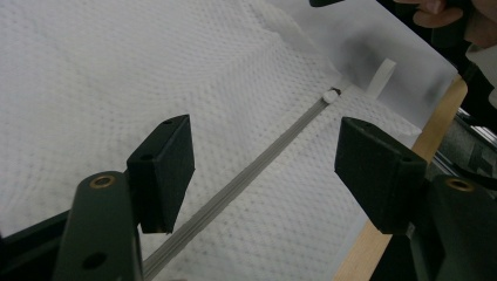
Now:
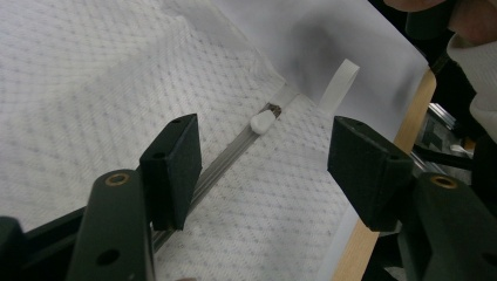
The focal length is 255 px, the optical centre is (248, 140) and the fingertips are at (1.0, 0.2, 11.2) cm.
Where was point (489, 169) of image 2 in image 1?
out of view
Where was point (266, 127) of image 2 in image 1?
[333, 99]
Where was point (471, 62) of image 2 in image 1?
[484, 61]
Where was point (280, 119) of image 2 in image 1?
[341, 97]
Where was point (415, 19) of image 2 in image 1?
[438, 33]
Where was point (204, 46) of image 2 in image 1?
[289, 51]
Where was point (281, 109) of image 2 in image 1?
[341, 91]
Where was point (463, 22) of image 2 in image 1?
[474, 34]
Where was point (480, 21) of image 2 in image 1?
[485, 33]
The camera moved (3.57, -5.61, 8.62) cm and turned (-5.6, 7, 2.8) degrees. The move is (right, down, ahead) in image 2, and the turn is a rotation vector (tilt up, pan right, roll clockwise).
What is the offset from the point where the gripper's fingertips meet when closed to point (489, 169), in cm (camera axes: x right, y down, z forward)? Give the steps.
In image 1: out of view, so can't triangulate
Depth by eye ≈ 20.9 cm
Right of the camera = (x - centre x) · depth / focal length = (489 - 248) · 20.9 / 255 = 19.8 cm
Down from the camera = (y - centre y) · depth / focal length = (169 - 140) · 20.9 / 255 = 2.4 cm
Offset = (right, down, depth) - fingertips = (19.8, 2.4, 20.9) - (1.0, 0.2, 11.2) = (18.8, 2.2, 9.7) cm
Is that point where the fingertips would close? no
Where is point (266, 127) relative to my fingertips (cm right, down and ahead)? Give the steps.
In image 1: (333, 99)
Lens distortion: small
Corrected for the turn = (333, 99) rotated by (5.6, -7, -2.8) degrees = (298, 71)
Shift in y = 71 - 127 = -56 px
Pixels from centre = 71 - 140 = -69 px
Depth = (focal length · move down - pixels from centre · move ahead) / shift = (255 · (-5.61) - (-69) · 8.62) / (-56) = (-1430.55 - (-594.78)) / (-56) = -835.77 / (-56) = 14.9 cm
Right of the camera = (x - centre x) · depth / focal length = (266 - 248) · 14.9 / 255 = 1.1 cm
Down from the camera = (y - centre y) · depth / focal length = (127 - 140) · 14.9 / 255 = -0.8 cm
Offset = (right, down, depth) - fingertips = (1.1, -0.8, 14.9) - (1.0, 0.2, 11.2) = (0.1, -1.0, 3.7) cm
Is that point where the fingertips would close? no
